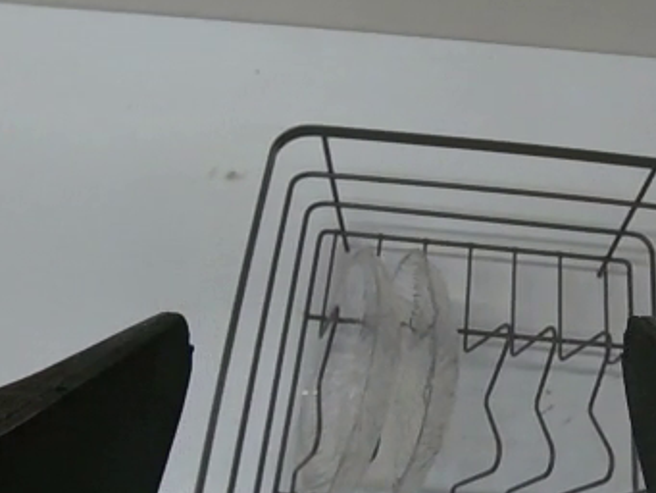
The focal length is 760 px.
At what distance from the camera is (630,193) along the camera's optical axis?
0.525m

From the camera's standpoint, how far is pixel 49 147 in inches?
22.86

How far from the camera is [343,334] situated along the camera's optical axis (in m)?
0.494

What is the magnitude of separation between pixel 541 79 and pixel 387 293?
228 mm

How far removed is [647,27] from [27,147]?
0.472m

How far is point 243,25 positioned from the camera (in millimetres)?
619

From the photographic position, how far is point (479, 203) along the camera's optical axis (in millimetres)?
531

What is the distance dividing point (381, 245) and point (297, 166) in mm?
90

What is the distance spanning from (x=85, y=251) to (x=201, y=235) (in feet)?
0.255

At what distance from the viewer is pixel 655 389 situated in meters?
0.121

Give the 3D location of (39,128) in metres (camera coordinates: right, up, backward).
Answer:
(-0.211, 0.088, -0.590)

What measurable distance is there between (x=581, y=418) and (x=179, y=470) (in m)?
0.247

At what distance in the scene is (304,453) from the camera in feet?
1.524

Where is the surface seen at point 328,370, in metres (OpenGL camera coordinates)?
(0.001, -0.079, -0.486)

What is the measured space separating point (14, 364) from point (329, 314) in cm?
20.1

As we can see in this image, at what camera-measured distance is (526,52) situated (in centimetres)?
58.7

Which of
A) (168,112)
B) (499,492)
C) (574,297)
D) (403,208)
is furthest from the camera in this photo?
(168,112)

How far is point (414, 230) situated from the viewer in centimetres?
52.5

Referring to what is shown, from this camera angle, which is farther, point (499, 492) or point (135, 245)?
point (135, 245)

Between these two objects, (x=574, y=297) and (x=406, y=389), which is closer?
(x=406, y=389)

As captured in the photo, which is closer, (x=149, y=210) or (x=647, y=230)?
(x=647, y=230)

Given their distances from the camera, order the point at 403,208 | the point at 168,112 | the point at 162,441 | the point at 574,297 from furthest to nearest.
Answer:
the point at 168,112 > the point at 403,208 > the point at 574,297 > the point at 162,441

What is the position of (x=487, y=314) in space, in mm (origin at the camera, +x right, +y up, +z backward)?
(106, -45, -492)
